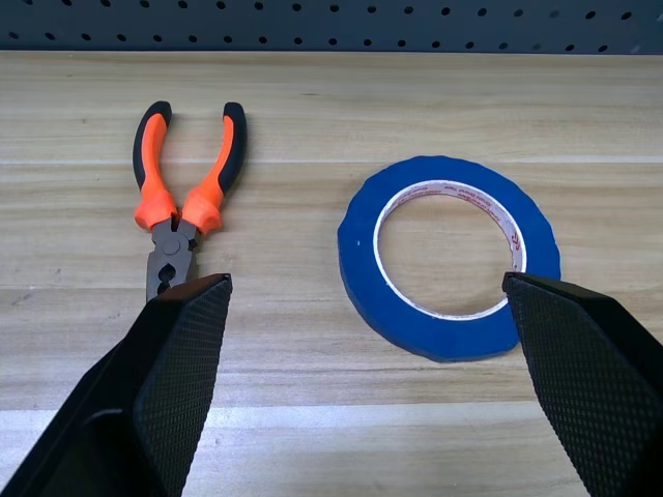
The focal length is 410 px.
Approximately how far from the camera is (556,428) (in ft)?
0.27

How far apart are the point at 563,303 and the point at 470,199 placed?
0.548 feet

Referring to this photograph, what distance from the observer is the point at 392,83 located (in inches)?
11.01

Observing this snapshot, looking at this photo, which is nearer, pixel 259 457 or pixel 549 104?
pixel 259 457

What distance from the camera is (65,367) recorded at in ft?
0.61

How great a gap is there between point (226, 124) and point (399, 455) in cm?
19.8

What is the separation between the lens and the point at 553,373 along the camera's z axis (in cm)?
8.1

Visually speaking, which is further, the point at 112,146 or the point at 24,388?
the point at 112,146

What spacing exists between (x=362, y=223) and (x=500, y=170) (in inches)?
3.91

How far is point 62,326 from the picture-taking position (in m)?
0.19

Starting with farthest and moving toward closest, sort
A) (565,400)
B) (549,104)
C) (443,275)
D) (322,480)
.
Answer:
(549,104), (443,275), (322,480), (565,400)

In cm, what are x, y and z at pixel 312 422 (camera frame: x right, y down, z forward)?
(-0.8, 7.8, 18.1)

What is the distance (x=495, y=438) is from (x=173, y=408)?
16.4 cm

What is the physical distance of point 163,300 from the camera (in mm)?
78

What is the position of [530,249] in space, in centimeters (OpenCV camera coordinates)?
(10.8, 0.0, 21.6)

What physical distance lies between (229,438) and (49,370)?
0.295 feet

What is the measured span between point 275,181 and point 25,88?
18.3 centimetres

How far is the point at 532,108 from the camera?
27.4 cm

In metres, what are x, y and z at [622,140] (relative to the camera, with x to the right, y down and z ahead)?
(0.191, -0.071, 0.264)

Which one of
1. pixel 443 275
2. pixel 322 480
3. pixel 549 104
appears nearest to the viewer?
pixel 322 480

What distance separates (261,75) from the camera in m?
0.28

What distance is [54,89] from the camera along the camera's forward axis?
26.4 cm

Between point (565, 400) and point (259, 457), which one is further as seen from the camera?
point (259, 457)
